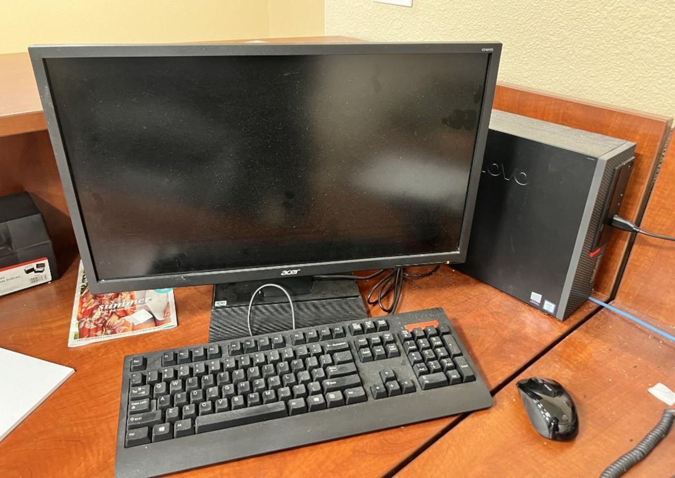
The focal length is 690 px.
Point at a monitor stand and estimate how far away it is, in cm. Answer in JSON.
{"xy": [277, 305], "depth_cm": 103.5}
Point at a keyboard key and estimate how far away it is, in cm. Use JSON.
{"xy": [240, 417], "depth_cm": 84.3}
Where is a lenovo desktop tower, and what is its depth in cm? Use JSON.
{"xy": [546, 209], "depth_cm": 100.0}
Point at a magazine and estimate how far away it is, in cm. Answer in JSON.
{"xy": [118, 312], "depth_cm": 102.9}
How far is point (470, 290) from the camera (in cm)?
110.3
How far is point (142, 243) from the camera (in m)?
0.952
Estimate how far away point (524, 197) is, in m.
1.021
